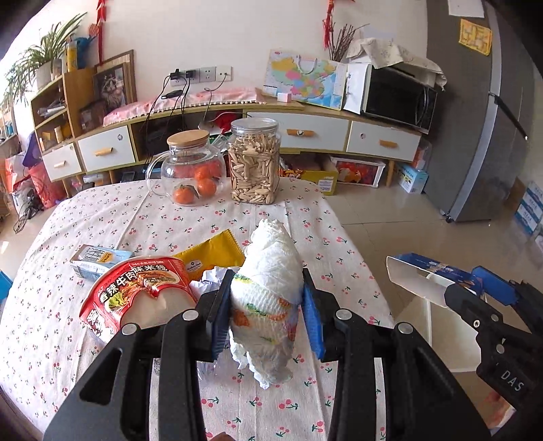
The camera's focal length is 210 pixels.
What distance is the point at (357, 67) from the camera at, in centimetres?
71.5 cm
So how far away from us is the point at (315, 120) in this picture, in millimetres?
832 mm
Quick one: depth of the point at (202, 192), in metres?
0.395 m
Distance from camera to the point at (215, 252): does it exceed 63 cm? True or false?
False
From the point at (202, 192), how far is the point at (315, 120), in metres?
0.682 m
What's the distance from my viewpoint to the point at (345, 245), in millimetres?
334 mm
